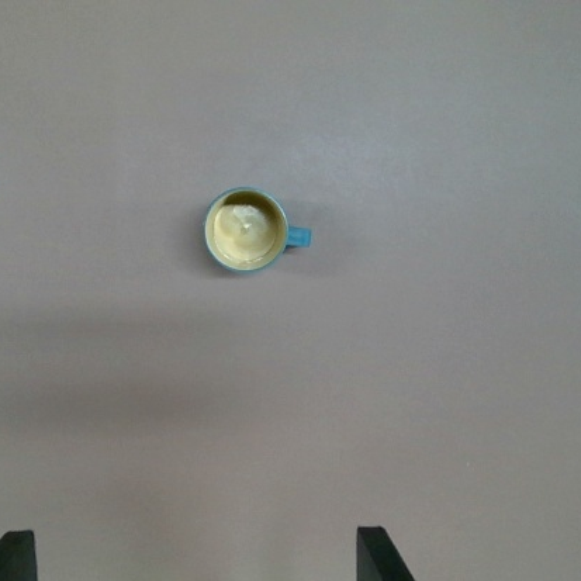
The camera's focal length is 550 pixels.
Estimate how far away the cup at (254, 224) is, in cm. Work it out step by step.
Actual size ≈ 8.9 cm
Edges: (208, 248), (282, 211)
Size in pixels = sqrt((282 - 208)^2 + (248 - 211)^2) = 83 px
Depth = focal length * actual size / size in pixels = 550 * 8.9 / 83 = 59.0 cm
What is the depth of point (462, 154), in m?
0.594
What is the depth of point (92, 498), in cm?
69.2
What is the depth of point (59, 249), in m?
0.628
